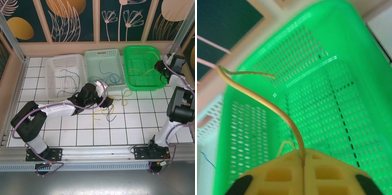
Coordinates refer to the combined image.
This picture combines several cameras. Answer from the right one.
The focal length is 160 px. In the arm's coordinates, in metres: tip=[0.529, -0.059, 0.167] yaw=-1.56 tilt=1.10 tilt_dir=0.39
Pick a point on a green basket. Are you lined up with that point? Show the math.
Green basket: at (373, 61)
Going straight down, the gripper lands at: (373, 173)
Offset right in the picture ≈ 0.045 m
Offset up in the picture ≈ 0.088 m
Picture right, in the arm's axes = (cos(yaw), sin(yaw)) = (cos(-1.56), sin(-1.56)) = (0.011, -1.000)
Picture up, in the arm's axes = (-sin(yaw), cos(yaw)) = (1.000, 0.011)
Move = offset right × picture right + offset up × picture up = 0.045 × (0.011, -1.000) + 0.088 × (1.000, 0.011) = (0.088, -0.044) m
Target = tip + move = (0.529, -0.059) + (0.088, -0.044) = (0.617, -0.103) m
Length of the move = √(0.088² + (-0.044)²) = 0.098 m
Lined up (within 0.02 m)? 0.098 ≥ 0.02, so no
